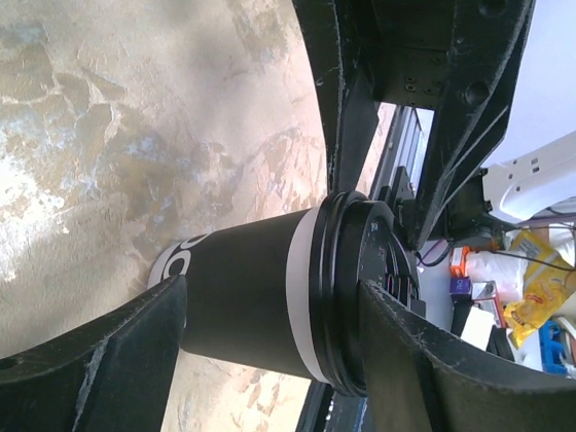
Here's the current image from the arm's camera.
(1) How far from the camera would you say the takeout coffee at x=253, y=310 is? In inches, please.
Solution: roughly 6.3 inches
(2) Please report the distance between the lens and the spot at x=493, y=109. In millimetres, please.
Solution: roughly 183 millimetres
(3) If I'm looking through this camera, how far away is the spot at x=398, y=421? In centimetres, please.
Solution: roughly 9.0 centimetres
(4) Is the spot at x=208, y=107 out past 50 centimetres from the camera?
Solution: no
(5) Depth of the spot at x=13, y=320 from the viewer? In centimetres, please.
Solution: roughly 15.5 centimetres
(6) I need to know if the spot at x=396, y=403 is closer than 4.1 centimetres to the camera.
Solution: no
